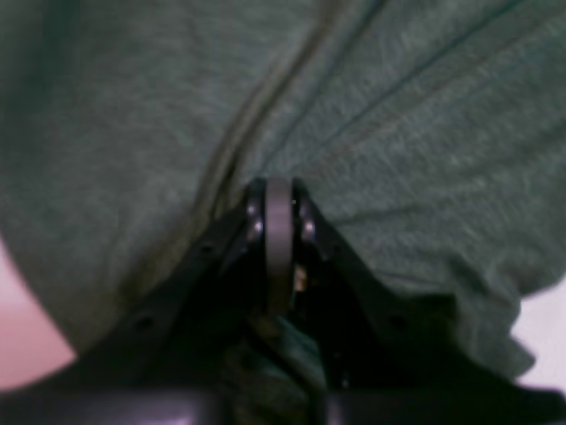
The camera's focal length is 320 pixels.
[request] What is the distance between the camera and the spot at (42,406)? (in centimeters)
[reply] Roughly 4.1 centimeters from the viewpoint.
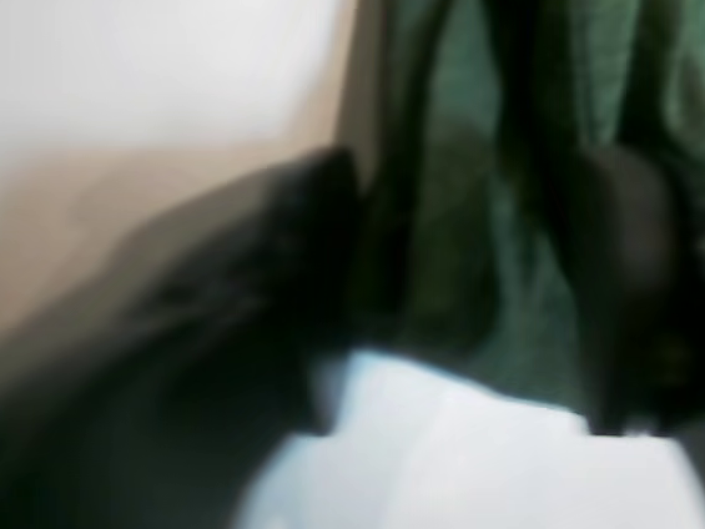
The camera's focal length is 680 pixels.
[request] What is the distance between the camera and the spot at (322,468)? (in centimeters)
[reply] Roughly 11.4 centimeters from the viewpoint.
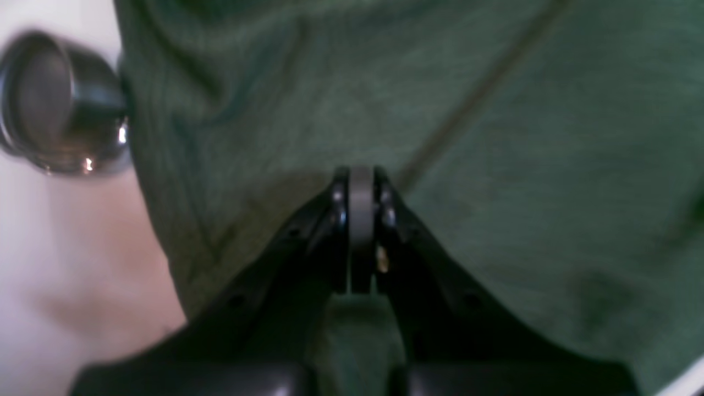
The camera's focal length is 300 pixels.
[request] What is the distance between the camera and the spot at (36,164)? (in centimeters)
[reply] Roughly 13.5 centimeters from the viewpoint.
